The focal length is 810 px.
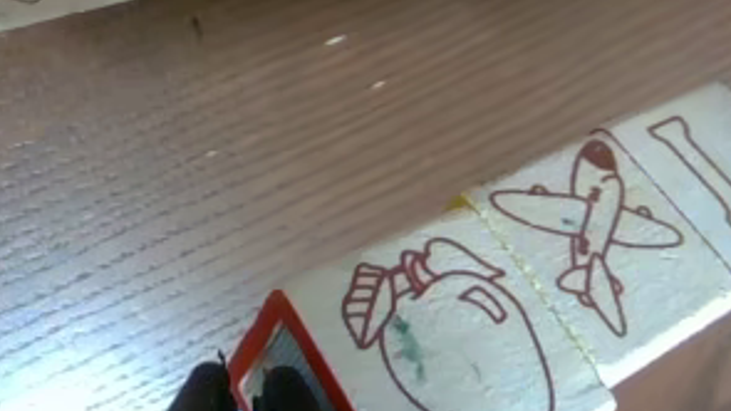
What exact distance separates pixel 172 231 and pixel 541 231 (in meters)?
0.11

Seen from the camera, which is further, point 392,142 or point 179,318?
point 392,142

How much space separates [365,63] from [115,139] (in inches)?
2.76

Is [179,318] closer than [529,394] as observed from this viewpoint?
No

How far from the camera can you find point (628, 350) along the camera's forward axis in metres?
0.10

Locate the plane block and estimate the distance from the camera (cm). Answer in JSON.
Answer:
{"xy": [590, 233], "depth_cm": 11.3}

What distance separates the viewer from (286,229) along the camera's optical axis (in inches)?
8.31

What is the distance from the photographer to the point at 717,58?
0.28 meters

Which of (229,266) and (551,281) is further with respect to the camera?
(229,266)

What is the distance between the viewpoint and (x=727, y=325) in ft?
1.01

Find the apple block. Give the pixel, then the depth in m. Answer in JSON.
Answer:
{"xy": [467, 357], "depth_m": 0.095}

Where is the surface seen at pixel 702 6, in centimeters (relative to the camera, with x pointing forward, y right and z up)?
(27.6, 10.9, 6.6)

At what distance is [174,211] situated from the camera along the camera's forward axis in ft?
0.64

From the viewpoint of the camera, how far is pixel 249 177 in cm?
20.3

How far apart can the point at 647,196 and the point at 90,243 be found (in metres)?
0.12

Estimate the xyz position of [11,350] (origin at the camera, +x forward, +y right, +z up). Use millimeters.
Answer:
(180, -82, -34)

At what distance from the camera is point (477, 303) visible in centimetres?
10.0

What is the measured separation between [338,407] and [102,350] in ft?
0.39

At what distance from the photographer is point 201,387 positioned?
0.283ft
